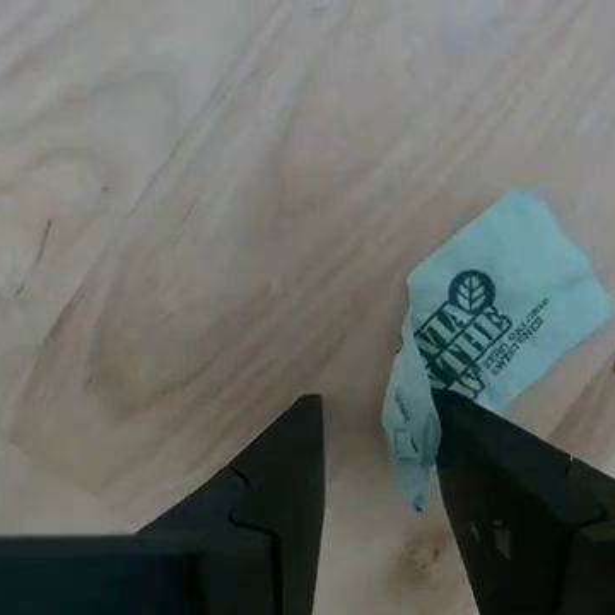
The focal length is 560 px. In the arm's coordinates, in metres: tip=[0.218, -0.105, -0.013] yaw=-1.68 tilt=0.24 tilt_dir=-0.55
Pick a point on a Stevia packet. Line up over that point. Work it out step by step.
Stevia packet: pixel (487, 333)
Spot straight below the gripper: (375, 409)
Gap right in the picture ≈ 0.022 m
Gap up in the picture ≈ 0.014 m
Picture right, in the arm's axes = (cos(yaw), sin(yaw)) = (cos(-1.68), sin(-1.68)) = (-0.109, -0.994)
Picture up, in the arm's axes = (-sin(yaw), cos(yaw)) = (0.994, -0.109)
Move = gap right × picture right + gap up × picture up = 0.022 × (-0.109, -0.994) + 0.014 × (0.994, -0.109) = (0.012, -0.023) m
Goal = tip + move = (0.218, -0.105) + (0.012, -0.023) = (0.230, -0.128) m
Length of the move = √(0.012² + (-0.023)²) = 0.026 m
Lined up before the move (within 0.02 m)? 0.026 ≥ 0.02, so no
